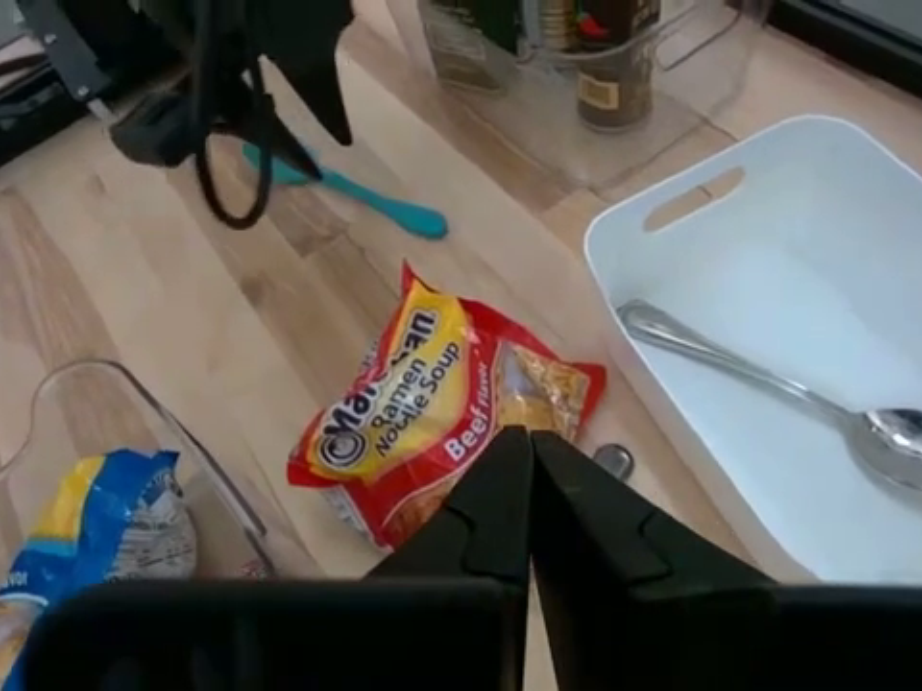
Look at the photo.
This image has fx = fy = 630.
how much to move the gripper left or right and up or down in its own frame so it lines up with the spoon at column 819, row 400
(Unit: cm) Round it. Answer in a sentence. The in-plane displacement from the gripper axis to the spoon at column 819, row 400 amounts to 16 centimeters to the right and 7 centimeters down.
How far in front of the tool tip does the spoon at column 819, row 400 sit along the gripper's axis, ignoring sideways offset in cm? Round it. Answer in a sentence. In the pointing direction, the distance still to close between the jaws and the spoon at column 819, row 400 is 18 centimeters.
